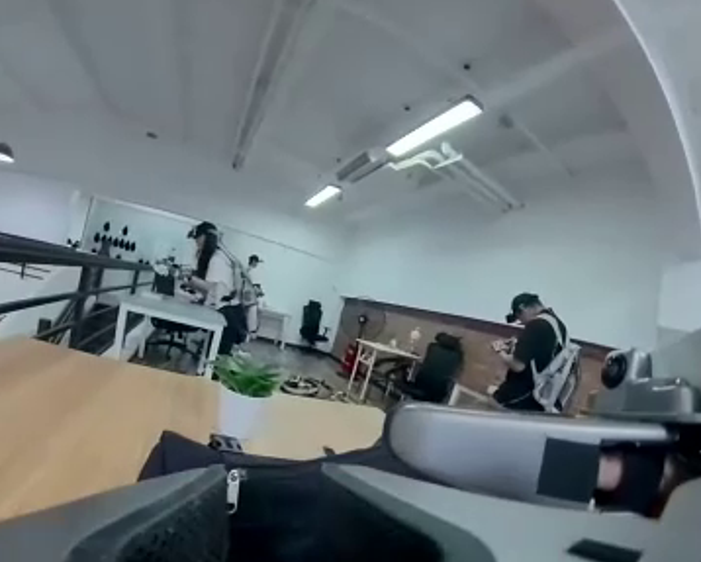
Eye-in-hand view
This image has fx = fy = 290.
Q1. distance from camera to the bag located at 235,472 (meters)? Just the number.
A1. 0.17

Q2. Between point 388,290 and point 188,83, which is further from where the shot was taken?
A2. point 388,290

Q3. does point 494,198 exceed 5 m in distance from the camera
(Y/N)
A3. N.

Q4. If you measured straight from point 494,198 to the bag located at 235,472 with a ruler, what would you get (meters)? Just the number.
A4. 3.85

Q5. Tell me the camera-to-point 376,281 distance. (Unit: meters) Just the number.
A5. 5.51

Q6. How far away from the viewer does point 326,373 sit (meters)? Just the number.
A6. 4.61

